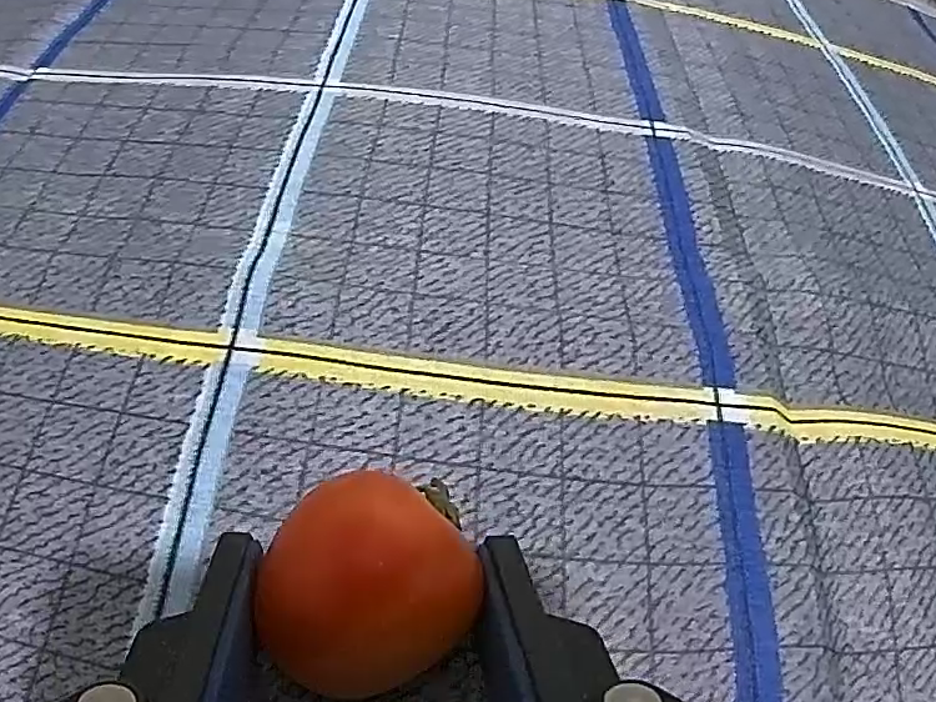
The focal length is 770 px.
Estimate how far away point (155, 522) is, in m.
0.132
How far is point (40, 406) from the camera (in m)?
0.148
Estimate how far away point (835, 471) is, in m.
0.139
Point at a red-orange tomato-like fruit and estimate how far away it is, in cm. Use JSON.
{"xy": [366, 596], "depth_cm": 9.8}
